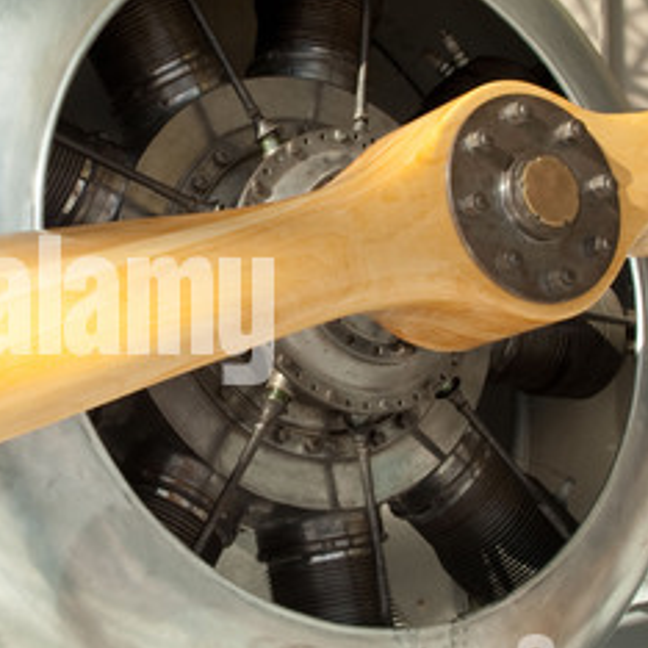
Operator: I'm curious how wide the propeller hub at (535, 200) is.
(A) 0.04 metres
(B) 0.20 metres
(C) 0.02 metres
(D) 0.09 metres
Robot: B
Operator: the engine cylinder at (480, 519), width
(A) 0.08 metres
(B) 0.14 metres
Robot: B
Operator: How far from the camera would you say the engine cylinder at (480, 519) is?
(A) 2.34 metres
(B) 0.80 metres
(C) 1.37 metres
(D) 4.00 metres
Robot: A
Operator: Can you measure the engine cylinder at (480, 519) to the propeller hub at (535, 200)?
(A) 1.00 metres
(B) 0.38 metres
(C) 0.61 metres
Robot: C
